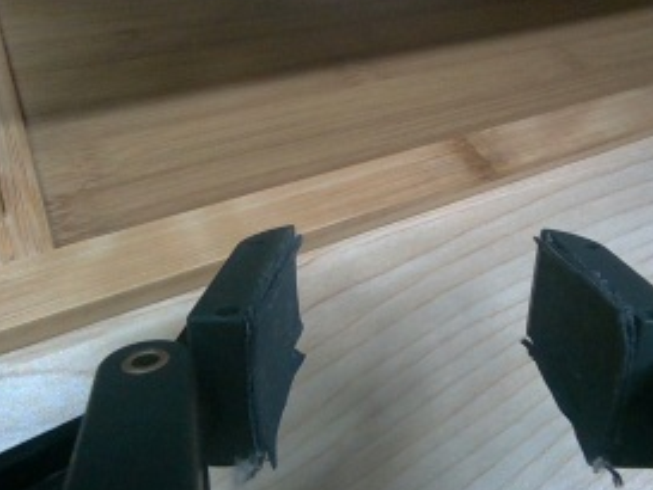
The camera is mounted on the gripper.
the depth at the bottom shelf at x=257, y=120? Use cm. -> Close to 18.9 centimetres.
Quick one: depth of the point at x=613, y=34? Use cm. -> Close to 25.3 centimetres.
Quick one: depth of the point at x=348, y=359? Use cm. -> The camera is 14.1 centimetres from the point at x=348, y=359.
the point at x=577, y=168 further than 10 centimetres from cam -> yes
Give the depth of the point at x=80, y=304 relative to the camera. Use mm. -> That's 135 millimetres.
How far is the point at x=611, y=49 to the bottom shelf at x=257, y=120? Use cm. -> Just about 18.1 centimetres.
